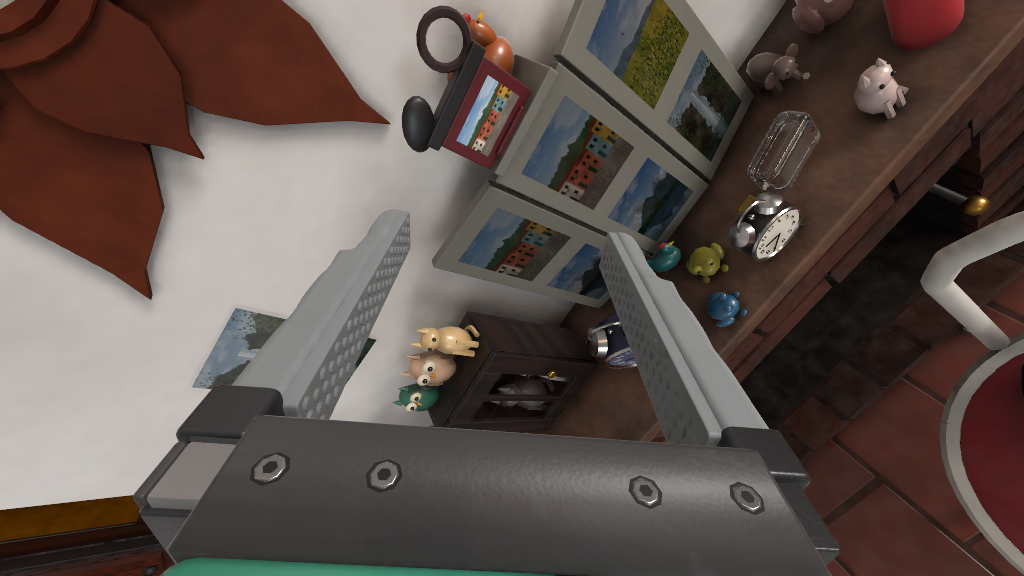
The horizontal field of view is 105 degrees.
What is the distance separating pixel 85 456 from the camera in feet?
1.58

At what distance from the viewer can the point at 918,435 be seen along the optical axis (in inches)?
36.12

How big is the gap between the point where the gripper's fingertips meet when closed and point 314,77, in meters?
0.31

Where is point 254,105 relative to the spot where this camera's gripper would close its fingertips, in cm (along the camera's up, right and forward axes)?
(14.0, -22.4, 18.2)

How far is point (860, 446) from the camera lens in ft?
3.24

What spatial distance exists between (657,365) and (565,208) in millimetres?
401

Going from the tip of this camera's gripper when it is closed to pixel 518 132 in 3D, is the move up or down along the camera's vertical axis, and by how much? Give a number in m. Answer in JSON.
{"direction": "up", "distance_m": 0.132}

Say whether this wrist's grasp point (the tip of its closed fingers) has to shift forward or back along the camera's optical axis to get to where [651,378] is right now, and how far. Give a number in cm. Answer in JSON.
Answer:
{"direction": "back", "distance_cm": 5.7}

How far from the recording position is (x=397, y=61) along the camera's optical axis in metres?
0.39

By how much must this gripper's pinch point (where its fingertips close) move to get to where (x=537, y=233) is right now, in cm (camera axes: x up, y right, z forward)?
(4.9, 3.4, 33.5)

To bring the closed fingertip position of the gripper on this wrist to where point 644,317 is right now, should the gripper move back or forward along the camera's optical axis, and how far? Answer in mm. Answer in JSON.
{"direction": "back", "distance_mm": 48}

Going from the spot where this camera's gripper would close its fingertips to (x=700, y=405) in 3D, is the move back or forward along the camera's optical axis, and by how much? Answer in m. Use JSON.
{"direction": "back", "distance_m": 0.080}

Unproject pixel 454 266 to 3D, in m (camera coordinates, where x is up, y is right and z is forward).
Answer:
(0.027, -0.072, 0.495)

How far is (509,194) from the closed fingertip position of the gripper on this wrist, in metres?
0.29

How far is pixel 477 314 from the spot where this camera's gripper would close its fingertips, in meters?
0.44

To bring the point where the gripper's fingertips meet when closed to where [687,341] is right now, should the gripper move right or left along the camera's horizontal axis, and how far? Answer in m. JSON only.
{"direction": "right", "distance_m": 0.048}

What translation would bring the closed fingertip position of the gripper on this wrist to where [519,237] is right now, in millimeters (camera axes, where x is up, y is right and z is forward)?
(43, 11, 329)

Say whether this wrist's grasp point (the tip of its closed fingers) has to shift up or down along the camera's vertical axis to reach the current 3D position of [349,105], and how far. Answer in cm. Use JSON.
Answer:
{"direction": "up", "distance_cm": 15.5}

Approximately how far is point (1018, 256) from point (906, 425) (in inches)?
16.53

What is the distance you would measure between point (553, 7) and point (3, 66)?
44.2 centimetres
